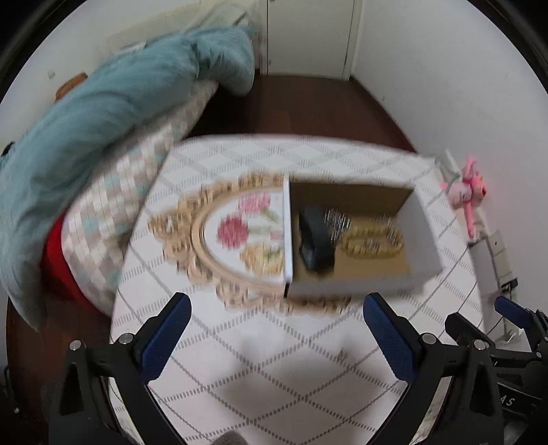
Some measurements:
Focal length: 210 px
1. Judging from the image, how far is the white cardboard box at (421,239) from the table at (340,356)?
Approx. 17.4 cm
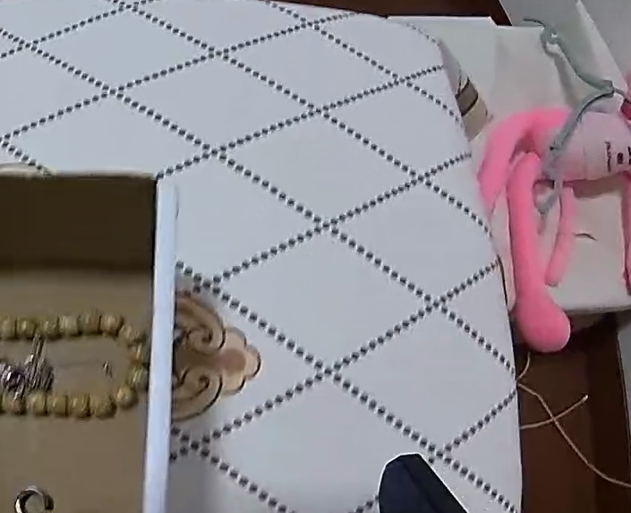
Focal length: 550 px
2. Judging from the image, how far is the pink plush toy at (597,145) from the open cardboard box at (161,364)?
Approx. 65.1 cm
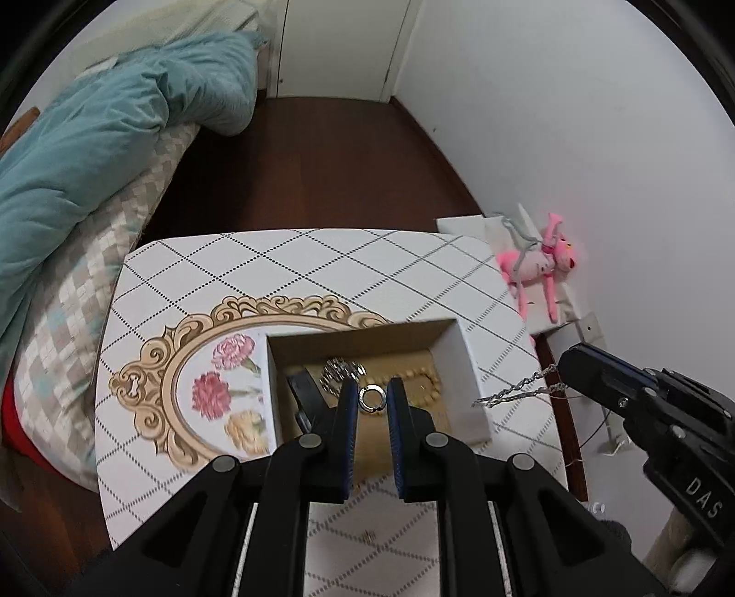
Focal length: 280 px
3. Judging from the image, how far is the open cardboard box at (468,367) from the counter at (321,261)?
Approx. 21.4 cm
